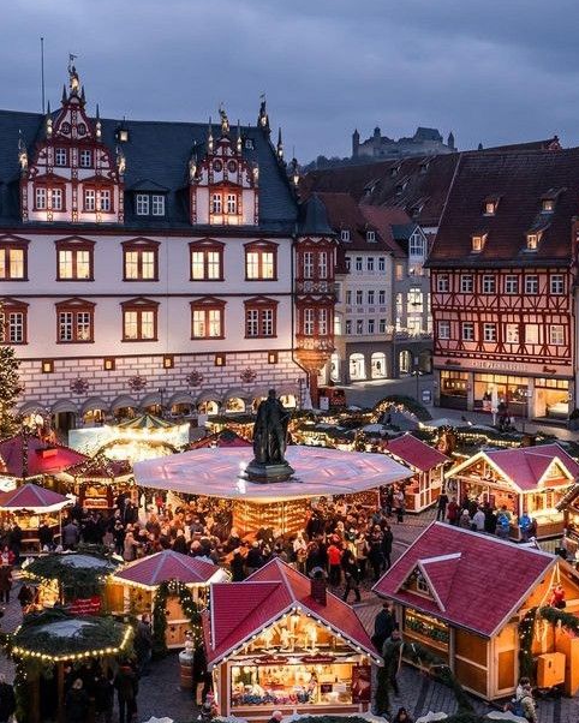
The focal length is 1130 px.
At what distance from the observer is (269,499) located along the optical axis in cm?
3033

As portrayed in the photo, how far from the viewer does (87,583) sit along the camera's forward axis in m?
22.7

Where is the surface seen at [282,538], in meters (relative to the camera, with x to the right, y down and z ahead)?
(-0.18, 4.87, 30.82)

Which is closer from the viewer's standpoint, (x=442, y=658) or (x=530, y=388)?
(x=442, y=658)

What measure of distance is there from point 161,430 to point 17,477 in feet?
23.9

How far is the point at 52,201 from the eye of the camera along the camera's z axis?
5031 cm

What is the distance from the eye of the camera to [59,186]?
1987 inches

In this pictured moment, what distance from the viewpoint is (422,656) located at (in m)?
18.3

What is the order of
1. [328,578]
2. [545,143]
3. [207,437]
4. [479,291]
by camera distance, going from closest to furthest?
[328,578]
[207,437]
[479,291]
[545,143]

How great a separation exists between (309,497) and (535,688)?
11.6 metres

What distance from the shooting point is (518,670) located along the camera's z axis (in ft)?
67.8

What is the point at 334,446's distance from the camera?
40.9 metres

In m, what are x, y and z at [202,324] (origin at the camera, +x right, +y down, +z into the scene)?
(-4.17, -1.75, 54.03)

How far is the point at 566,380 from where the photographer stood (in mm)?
55042

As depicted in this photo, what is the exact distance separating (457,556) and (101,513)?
599 inches

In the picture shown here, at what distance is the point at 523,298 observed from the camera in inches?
2260

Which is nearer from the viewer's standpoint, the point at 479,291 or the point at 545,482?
the point at 545,482

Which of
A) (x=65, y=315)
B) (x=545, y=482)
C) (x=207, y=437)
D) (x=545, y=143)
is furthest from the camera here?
(x=545, y=143)

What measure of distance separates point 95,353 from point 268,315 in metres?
9.35

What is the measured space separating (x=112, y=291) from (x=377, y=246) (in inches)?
877

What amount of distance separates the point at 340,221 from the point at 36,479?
3770cm

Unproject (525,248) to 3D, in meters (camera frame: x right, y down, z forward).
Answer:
(11.87, -5.69, 57.49)

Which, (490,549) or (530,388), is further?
(530,388)
